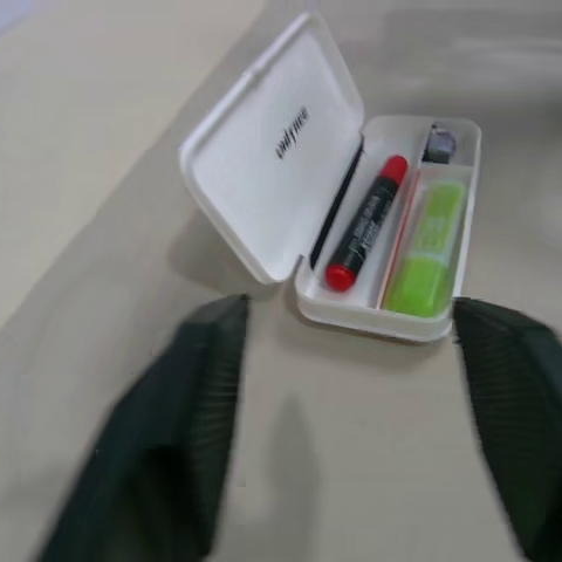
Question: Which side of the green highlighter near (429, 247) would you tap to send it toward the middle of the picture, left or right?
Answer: right

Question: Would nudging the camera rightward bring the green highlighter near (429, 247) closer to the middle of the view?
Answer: yes

